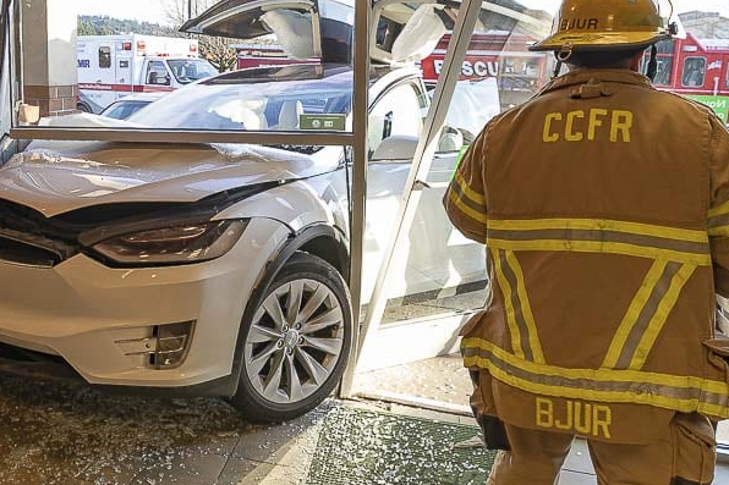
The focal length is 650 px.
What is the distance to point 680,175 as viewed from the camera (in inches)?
65.8

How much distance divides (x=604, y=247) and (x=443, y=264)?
1.78 m

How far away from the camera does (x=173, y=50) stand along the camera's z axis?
3207 millimetres

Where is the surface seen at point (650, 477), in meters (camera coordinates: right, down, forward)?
(0.68, 0.56, 1.85)

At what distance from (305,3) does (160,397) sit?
1.91 m

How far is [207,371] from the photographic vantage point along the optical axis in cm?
259

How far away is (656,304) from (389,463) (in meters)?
1.45

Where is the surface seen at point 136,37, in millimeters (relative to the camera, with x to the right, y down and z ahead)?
(-1211, -1085, 3193)

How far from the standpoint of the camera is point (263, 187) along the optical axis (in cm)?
284

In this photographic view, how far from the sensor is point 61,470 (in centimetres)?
254

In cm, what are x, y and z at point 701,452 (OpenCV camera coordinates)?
(79, 49, 182)

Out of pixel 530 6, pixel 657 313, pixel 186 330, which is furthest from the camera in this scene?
pixel 530 6

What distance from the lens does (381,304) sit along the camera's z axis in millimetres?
3321

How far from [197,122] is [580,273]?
2.05m

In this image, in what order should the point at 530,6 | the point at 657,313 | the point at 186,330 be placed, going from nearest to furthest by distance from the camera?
the point at 657,313 → the point at 186,330 → the point at 530,6

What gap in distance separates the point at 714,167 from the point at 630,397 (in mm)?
588

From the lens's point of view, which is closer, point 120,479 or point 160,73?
point 120,479

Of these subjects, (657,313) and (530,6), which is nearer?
(657,313)

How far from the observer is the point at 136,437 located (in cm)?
280

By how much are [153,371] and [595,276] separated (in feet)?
5.33

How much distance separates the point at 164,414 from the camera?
299 cm

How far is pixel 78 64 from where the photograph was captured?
326 centimetres

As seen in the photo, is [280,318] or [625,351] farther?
[280,318]
